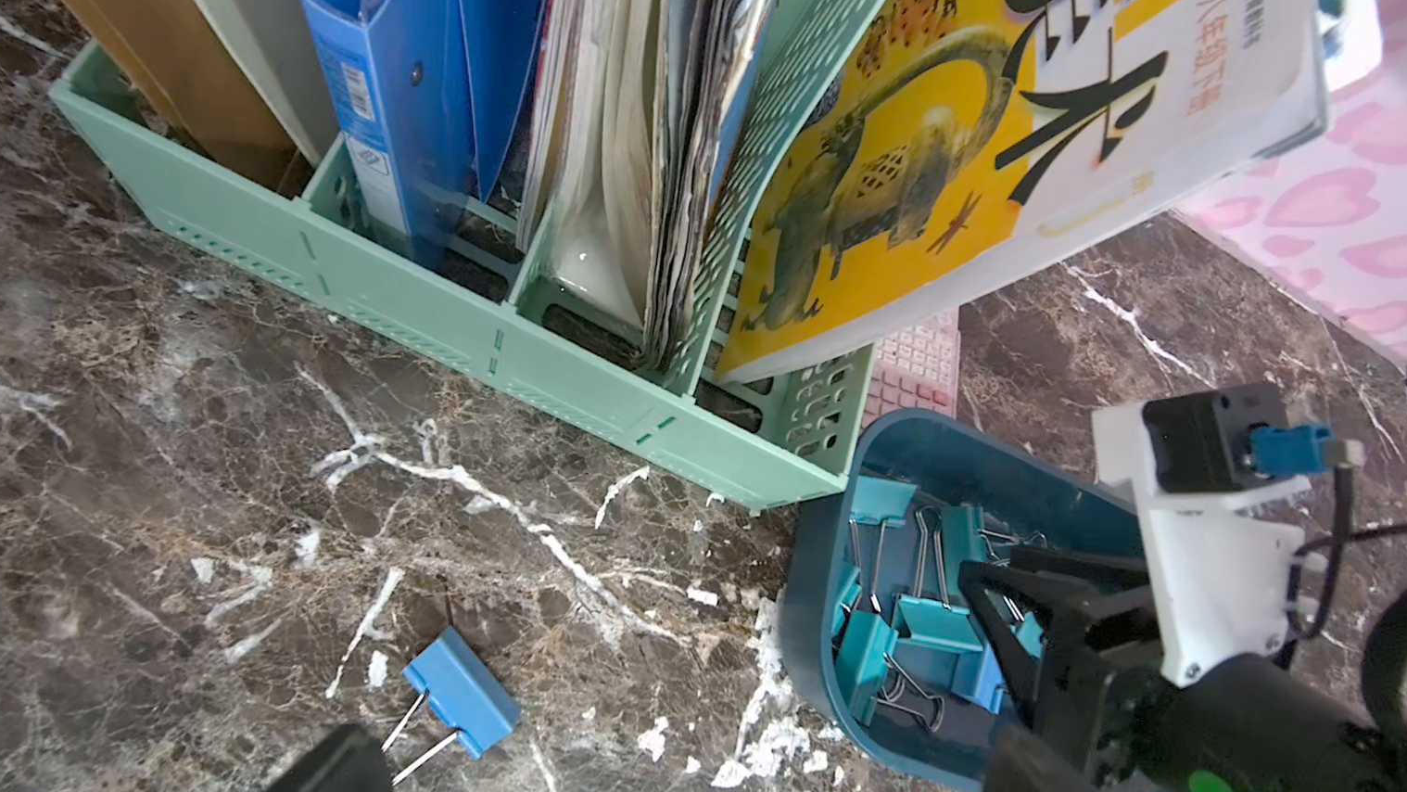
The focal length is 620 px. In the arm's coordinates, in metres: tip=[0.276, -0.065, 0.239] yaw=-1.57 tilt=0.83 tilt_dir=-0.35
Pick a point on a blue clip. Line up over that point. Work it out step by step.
Blue clip: at (473, 705)
Where the gripper would land: (509, 658)
Offset right in the picture: about -0.016 m
Offset up in the picture: about -0.016 m
Picture right, in the arm's axes = (cos(yaw), sin(yaw)) = (cos(-1.57), sin(-1.57)) = (0.001, -1.000)
Picture up, in the arm's axes = (-sin(yaw), cos(yaw)) = (1.000, 0.001)
Move = offset right * picture right + offset up * picture up = -0.016 * (0.001, -1.000) + (-0.016) * (1.000, 0.001) = (-0.016, 0.016) m
Goal = tip + move = (0.276, -0.065) + (-0.016, 0.016) = (0.260, -0.049) m
Length of the move = sqrt((-0.016)^2 + 0.016^2) = 0.023 m
Lined up before the move (within 0.02 m)? 0.023 >= 0.02, so no
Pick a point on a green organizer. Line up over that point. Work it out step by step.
Green organizer: at (757, 442)
Where the gripper would land: (509, 658)
Offset right in the picture: about 0.088 m
Offset up in the picture: about 0.086 m
Picture right, in the arm's axes = (cos(yaw), sin(yaw)) = (cos(-1.57), sin(-1.57)) = (0.001, -1.000)
Picture up, in the arm's axes = (-sin(yaw), cos(yaw)) = (1.000, 0.001)
Move = offset right * picture right + offset up * picture up = 0.088 * (0.001, -1.000) + 0.086 * (1.000, 0.001) = (0.086, -0.088) m
Goal = tip + move = (0.276, -0.065) + (0.086, -0.088) = (0.362, -0.153) m
Length of the move = sqrt(0.086^2 + (-0.088)^2) = 0.123 m
Lined up before the move (within 0.02 m)? 0.123 >= 0.02, so no
